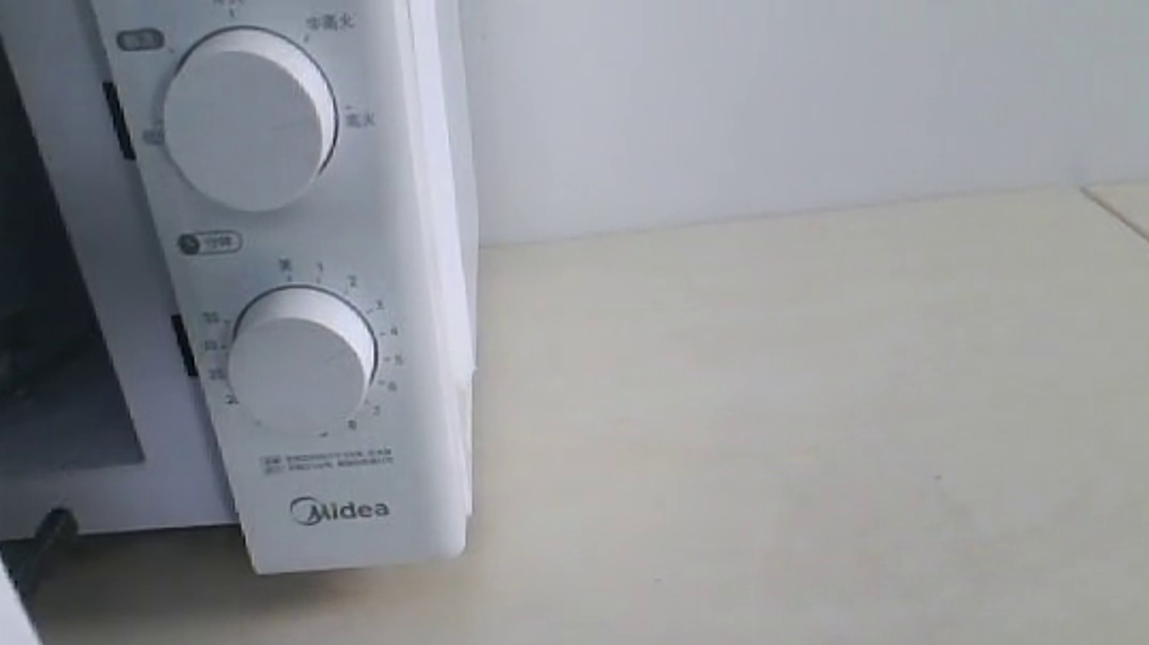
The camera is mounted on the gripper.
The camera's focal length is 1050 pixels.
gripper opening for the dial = 4.3 centimeters.
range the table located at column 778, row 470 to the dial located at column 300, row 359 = 21.9 centimeters.
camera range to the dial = 31.9 centimeters.
